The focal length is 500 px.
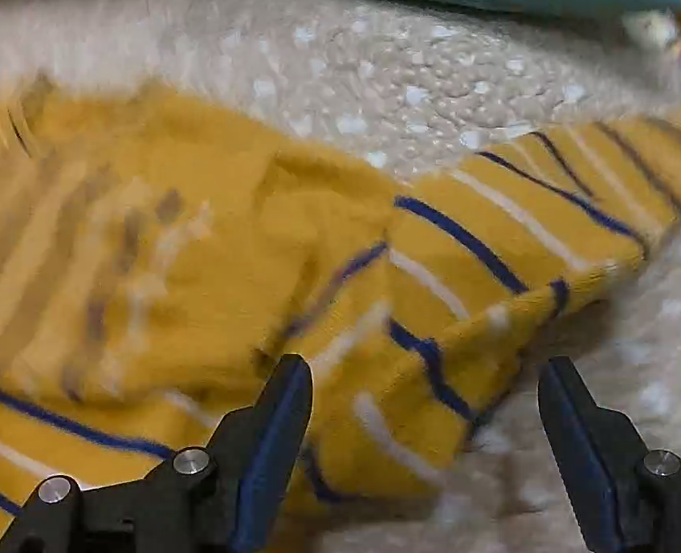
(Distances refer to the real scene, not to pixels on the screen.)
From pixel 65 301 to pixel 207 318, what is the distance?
0.066 m

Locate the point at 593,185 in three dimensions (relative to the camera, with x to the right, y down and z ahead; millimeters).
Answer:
(114, -40, 199)

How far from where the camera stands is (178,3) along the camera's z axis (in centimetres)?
36.2

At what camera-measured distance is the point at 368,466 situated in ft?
0.413

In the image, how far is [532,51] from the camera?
275mm

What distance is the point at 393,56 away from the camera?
28.8 cm

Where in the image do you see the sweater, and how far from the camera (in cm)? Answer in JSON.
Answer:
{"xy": [112, 246], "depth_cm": 20.4}

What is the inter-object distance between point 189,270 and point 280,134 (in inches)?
3.35

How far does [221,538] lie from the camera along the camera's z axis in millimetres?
68

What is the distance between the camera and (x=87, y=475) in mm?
143

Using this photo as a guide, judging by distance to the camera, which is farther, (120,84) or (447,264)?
(120,84)

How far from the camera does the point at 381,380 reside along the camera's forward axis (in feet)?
0.431

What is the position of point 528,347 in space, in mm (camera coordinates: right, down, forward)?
(72, 28, 179)

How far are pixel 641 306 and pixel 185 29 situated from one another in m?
0.359

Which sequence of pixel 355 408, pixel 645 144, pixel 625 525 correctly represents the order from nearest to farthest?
pixel 625 525 → pixel 355 408 → pixel 645 144

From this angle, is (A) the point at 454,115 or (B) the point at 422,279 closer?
(B) the point at 422,279

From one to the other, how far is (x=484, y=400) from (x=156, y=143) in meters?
0.202

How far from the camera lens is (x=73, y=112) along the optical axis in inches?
10.49
